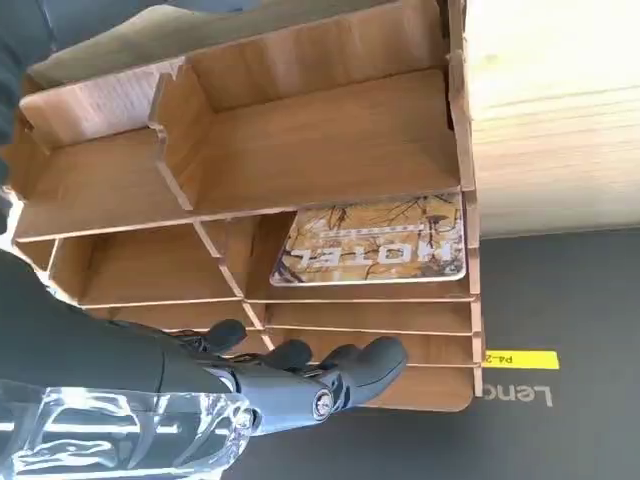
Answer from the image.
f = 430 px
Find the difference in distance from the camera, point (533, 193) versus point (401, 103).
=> 134mm
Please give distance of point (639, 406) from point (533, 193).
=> 132mm
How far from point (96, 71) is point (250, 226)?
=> 102mm
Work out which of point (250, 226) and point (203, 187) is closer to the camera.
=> Point (203, 187)
